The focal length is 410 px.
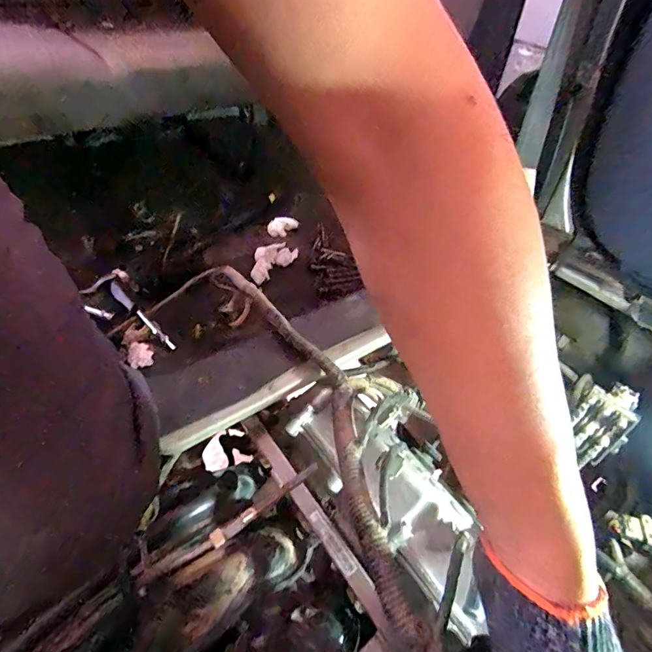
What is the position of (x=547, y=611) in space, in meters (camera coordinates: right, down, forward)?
(0.107, 0.137, 0.197)

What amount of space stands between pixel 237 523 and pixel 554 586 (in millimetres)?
164

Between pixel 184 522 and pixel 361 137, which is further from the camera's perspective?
pixel 184 522

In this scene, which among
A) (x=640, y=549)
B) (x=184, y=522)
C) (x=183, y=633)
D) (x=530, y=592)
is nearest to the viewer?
(x=530, y=592)

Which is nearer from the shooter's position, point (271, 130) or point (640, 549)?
point (640, 549)

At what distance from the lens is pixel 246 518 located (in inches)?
9.11

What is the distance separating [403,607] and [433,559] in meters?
0.121

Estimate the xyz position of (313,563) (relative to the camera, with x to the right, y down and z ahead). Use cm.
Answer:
(-1.3, 23.4, 40.9)

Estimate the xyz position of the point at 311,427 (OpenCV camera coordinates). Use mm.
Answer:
(-17, 114, 470)

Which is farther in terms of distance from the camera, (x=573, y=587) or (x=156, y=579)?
(x=156, y=579)

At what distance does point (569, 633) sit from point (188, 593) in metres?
0.267

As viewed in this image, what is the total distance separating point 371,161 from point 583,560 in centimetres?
21.8

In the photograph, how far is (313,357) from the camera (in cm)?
41.5

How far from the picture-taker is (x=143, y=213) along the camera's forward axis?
2.413 feet

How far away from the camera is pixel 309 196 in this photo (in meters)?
0.788

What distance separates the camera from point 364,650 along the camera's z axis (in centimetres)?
30.3

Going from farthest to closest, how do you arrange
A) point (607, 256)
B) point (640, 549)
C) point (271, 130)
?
point (271, 130) → point (607, 256) → point (640, 549)

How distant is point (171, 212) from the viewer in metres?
0.752

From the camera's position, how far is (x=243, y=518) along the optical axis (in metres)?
0.230

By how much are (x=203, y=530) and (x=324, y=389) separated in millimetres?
188

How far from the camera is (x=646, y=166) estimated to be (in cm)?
57.7

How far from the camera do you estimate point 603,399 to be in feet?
1.531

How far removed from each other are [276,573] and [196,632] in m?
0.076
